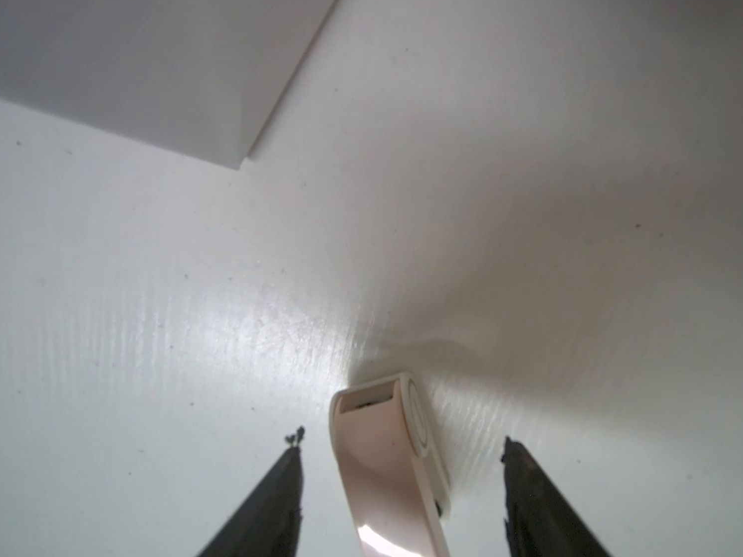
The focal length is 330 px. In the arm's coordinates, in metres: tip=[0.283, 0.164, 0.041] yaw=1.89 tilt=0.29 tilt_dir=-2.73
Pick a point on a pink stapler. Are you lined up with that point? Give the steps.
Pink stapler: at (378, 449)
Where the gripper would land: (400, 455)
Error right in the picture ≈ -0.006 m
Error up in the picture ≈ 0.001 m
Picture right, in the arm's axes = (cos(yaw), sin(yaw)) = (cos(1.89), sin(1.89)) = (-0.314, 0.949)
Picture up, in the arm's axes = (-sin(yaw), cos(yaw)) = (-0.949, -0.314)
Move = error right * picture right + error up * picture up = -0.006 * (-0.314, 0.949) + 0.001 * (-0.949, -0.314) = (0.001, -0.006) m
Goal = tip + move = (0.283, 0.164) + (0.001, -0.006) = (0.284, 0.158) m
Length of the move = sqrt(0.001^2 + (-0.006)^2) = 0.006 m
Lined up (within 0.02 m)? 0.006 < 0.02, so yes
